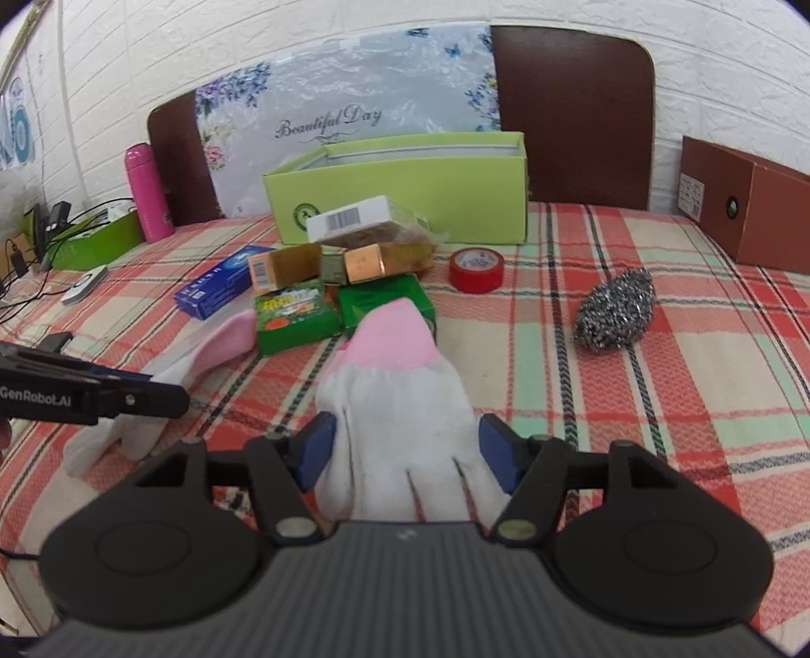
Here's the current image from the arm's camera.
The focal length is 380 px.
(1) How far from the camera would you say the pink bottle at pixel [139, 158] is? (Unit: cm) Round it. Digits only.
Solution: 51
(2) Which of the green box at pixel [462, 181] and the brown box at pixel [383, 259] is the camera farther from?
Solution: green box
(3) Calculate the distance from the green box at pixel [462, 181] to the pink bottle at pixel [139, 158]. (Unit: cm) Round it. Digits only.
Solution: 60
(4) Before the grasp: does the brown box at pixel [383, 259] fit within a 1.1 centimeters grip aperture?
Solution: nope
